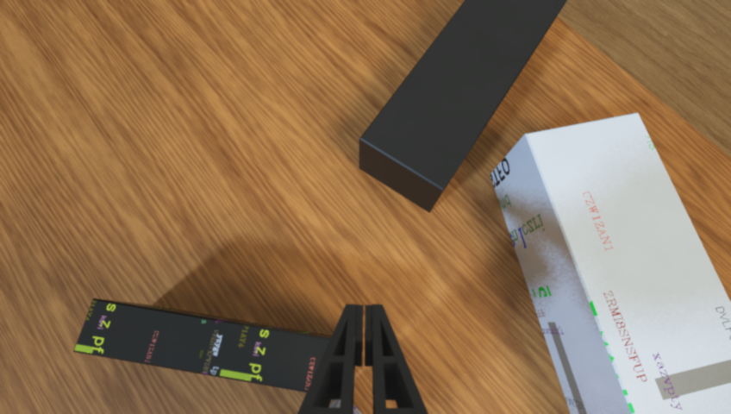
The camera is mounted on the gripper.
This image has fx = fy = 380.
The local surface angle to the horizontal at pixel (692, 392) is 0 deg.
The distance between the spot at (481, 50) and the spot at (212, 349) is 214 millimeters.
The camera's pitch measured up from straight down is 18 deg.
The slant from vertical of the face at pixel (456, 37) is 90 deg.
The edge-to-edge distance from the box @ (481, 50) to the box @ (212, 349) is 88 millimeters.
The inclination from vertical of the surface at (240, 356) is 90 deg.
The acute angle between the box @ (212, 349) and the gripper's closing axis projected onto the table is 9 deg.
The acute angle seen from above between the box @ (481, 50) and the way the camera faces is 30 deg.
